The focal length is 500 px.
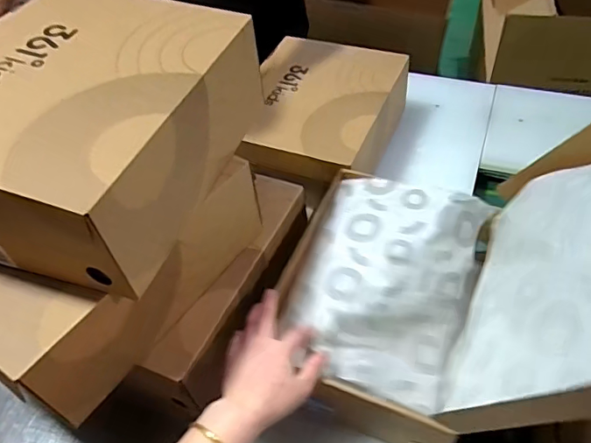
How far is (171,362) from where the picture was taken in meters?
0.562

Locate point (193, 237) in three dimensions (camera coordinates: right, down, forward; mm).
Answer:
(-109, 17, 545)

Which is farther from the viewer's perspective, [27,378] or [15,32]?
[15,32]

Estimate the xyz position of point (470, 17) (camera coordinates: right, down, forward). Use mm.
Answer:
(726, -847, 2056)

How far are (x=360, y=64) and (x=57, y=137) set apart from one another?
604 millimetres

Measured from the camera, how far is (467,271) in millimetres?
653

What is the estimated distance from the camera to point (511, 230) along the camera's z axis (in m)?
0.580

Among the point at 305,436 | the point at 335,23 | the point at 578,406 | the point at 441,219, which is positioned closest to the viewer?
the point at 578,406

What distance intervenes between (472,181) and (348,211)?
0.995 ft

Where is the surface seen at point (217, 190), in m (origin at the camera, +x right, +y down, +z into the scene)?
(-0.085, -0.034, 0.556)

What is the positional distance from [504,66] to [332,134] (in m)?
1.072

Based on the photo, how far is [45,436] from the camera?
643 mm

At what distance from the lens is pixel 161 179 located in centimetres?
45.7

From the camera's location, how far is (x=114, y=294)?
478 millimetres

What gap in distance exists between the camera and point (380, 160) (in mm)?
876

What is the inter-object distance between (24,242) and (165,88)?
0.186 meters

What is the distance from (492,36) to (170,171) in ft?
5.884

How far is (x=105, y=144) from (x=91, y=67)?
120 mm

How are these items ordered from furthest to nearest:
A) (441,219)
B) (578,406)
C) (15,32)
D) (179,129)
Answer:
(441,219)
(15,32)
(179,129)
(578,406)

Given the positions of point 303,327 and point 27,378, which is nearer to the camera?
point 27,378

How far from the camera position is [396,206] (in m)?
0.664

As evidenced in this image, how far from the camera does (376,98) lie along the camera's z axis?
32.74 inches
